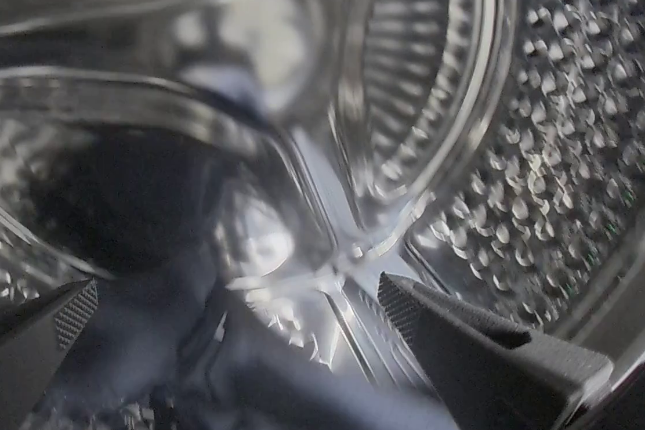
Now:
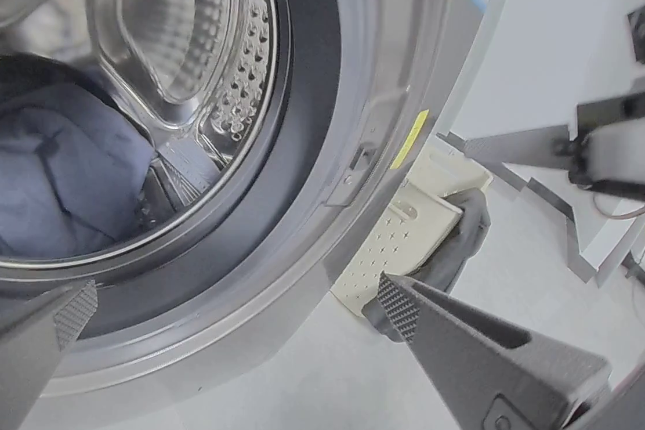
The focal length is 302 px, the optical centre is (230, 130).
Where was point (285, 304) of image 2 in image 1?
out of view
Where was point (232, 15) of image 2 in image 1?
[497, 72]
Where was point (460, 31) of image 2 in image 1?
out of view
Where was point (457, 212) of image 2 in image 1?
out of view
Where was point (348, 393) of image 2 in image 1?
out of view
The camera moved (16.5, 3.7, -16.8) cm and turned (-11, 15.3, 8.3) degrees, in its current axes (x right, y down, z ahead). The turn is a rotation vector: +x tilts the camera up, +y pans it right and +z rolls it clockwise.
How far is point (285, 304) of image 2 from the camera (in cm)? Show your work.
Match in image 1: out of view, so can't triangulate
Depth by eye ≈ 30.2 cm
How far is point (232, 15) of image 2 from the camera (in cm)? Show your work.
Match in image 1: (497, 72)
Lens distortion: too large to triangulate
Depth by eye ≈ 42.3 cm
